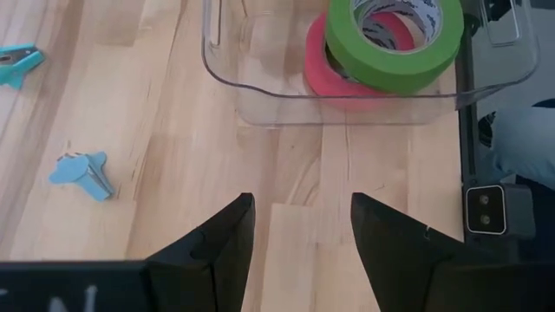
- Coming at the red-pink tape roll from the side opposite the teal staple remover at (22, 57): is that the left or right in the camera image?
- right
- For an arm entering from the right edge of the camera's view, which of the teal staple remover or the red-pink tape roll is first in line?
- the red-pink tape roll
